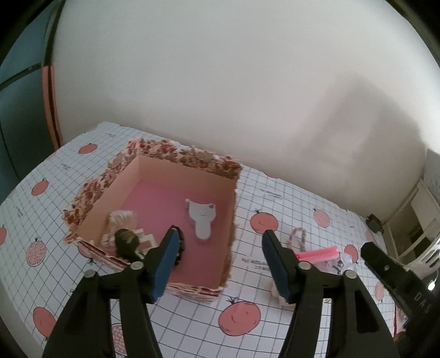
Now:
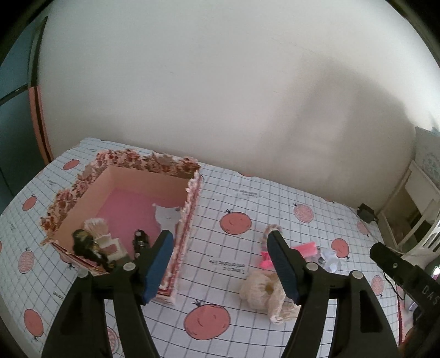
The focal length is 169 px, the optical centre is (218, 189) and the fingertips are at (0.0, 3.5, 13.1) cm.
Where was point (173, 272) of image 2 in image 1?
[226, 272]
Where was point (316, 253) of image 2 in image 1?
[337, 257]
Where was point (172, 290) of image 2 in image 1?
[222, 289]
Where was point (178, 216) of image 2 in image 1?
[213, 214]
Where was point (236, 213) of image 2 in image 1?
[264, 214]
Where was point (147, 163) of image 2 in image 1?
[183, 156]
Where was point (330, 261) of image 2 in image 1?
[347, 265]
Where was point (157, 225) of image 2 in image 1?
[192, 222]
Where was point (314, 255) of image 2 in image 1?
[335, 258]
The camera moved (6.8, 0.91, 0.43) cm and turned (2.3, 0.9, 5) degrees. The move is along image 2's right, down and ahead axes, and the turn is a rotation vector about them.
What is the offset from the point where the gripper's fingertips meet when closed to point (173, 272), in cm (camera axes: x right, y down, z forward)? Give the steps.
In image 1: (226, 272)
Lens distortion: too large to triangulate
Depth by eye: about 17.8 cm
Right of the camera: about -5.4 cm
Down from the camera: about 9.9 cm
Offset = (right, down, depth) - fingertips = (-5.4, 9.9, 17.8) - (0.0, 3.5, 13.1) = (-5.4, 6.4, 4.7) cm
Would closing now pinch that exact spot? no
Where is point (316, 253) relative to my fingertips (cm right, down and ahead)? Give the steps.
In image 1: (337, 257)
Lens distortion: too large to triangulate
Depth by eye: about 24.1 cm
Right of the camera: about 16.8 cm
Down from the camera: about 11.1 cm
Offset = (right, down, depth) - fingertips = (16.8, 11.1, 24.1) - (0.0, 3.5, 13.1) = (16.8, 7.6, 11.0) cm
Would closing now pinch that exact spot? no
